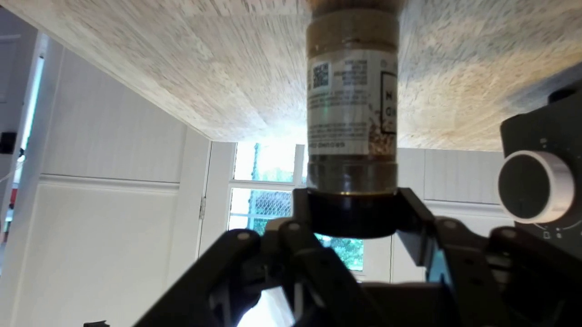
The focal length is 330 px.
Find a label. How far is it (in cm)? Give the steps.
Location: (352, 80)
Edge pixels: (351, 154), (352, 49)
Size in pixels = sqrt((352 - 351)**2 + (154 - 49)**2) = 105 px
Actual size ~ 4.6 cm
Distance from the camera = focal length * actual size / size in pixels = 330 * 4.6 / 105 = 14.5 cm
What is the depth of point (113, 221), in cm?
175.8
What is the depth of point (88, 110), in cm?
185.9
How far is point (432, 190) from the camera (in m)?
1.637
